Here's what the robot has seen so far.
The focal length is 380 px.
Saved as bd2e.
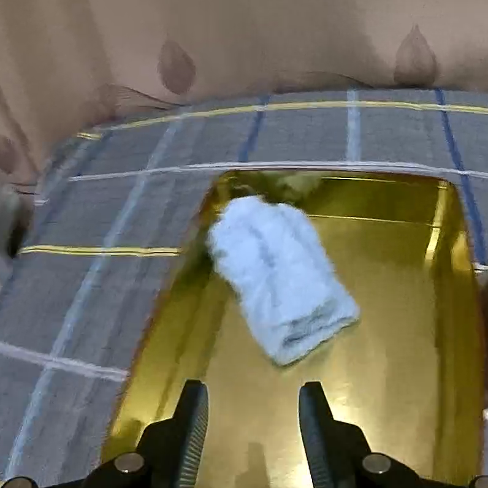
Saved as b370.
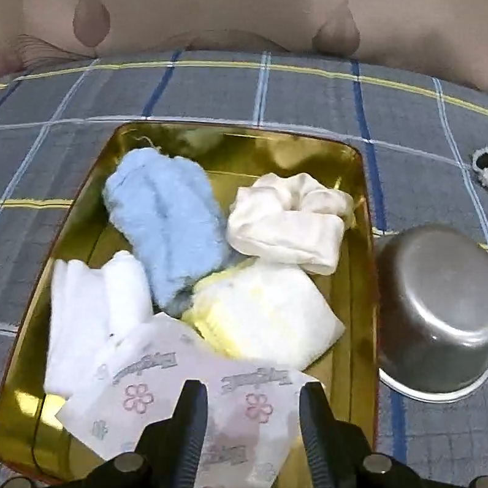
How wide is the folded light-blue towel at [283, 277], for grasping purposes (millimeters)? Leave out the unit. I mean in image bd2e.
63

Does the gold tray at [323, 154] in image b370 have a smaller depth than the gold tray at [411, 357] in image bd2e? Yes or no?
No

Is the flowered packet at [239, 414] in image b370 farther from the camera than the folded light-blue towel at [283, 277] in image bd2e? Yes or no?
No

